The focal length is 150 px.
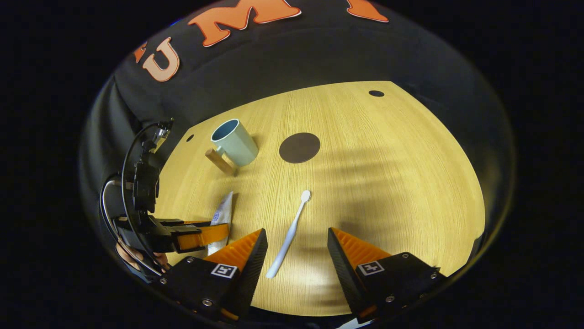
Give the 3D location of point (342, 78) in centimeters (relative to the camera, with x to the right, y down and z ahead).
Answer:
(18.9, -36.5, 43.5)

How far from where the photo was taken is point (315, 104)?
0.398 meters

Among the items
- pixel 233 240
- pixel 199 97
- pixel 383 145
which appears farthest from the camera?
pixel 199 97

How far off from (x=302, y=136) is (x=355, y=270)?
0.993 feet

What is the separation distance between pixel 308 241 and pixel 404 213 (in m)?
0.155

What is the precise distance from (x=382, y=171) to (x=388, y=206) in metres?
0.069

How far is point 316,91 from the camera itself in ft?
1.493

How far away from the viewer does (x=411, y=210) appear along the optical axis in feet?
0.510

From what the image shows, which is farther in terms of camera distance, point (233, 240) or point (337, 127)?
point (337, 127)

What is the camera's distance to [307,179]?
25.2 cm

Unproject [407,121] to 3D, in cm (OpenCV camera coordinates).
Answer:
(27.8, -12.2, 25.5)

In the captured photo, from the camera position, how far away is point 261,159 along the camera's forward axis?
319 millimetres

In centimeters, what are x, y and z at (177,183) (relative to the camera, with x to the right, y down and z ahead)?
(-39.9, 6.9, 38.6)

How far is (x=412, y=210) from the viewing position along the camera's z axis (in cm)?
15.6

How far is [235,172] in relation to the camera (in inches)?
12.56

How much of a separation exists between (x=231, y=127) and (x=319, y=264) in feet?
1.123

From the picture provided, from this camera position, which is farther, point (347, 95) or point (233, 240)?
point (347, 95)

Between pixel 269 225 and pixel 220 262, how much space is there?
15.2cm

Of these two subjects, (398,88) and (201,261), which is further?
(398,88)

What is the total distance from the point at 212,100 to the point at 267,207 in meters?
0.607

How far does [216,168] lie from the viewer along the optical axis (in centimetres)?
35.5

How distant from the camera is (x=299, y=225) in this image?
20.6cm

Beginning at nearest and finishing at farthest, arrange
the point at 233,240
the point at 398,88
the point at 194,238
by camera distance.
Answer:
the point at 194,238 < the point at 233,240 < the point at 398,88
